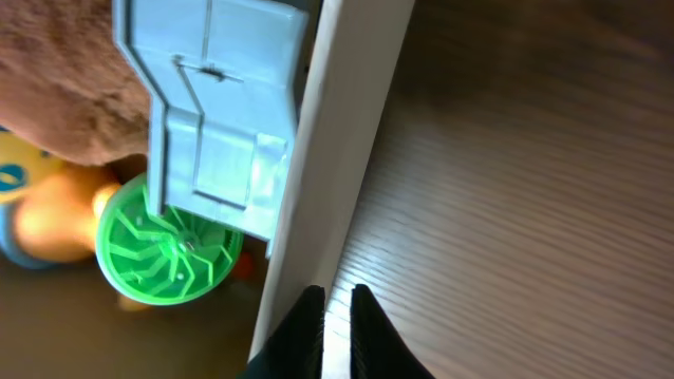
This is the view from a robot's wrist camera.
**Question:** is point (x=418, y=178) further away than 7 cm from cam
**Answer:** yes

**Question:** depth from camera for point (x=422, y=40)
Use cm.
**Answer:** 13.6 cm.

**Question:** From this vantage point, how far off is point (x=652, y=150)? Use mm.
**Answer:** 127 mm, roughly.

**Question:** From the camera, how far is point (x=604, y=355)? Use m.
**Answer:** Roughly 0.155 m.

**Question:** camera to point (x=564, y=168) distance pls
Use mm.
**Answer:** It's 137 mm away.

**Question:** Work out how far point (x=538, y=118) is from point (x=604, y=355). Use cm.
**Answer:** They're about 11.3 cm apart.

